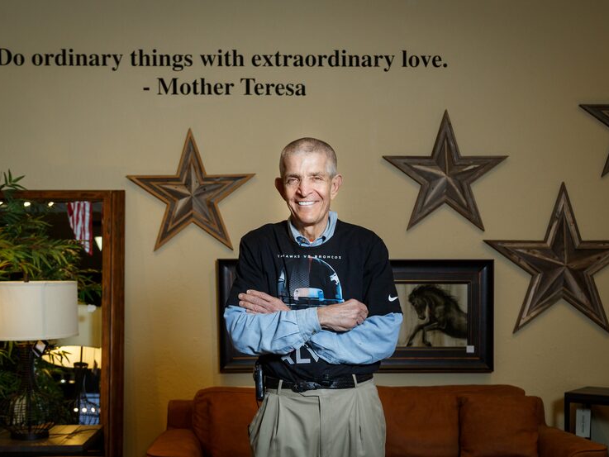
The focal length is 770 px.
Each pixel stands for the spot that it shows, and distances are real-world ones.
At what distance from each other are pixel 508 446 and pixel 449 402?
397 millimetres

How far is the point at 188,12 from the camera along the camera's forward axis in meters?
4.65

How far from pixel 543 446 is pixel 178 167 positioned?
2552mm

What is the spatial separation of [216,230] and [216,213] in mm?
98

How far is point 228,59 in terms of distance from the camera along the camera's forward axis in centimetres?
464

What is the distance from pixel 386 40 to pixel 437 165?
83cm

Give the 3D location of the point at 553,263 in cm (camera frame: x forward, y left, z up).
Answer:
(465, -149, -21)

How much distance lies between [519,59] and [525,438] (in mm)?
2230

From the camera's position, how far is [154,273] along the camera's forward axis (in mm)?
4598

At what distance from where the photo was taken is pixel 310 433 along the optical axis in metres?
2.25

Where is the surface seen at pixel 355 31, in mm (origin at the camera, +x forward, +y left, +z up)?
(4682, -310, 1191)

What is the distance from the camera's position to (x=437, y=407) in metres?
4.26

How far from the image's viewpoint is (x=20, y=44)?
4619 millimetres

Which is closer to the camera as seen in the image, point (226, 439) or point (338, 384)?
point (338, 384)

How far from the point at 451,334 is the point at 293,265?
251 cm

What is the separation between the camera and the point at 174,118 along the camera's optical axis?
4623mm

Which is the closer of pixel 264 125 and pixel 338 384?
pixel 338 384

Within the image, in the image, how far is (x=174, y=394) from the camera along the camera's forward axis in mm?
4596

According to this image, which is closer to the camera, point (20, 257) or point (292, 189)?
point (292, 189)

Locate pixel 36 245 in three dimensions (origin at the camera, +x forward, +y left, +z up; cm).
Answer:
(407, 142, -9)

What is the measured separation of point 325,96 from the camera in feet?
15.3
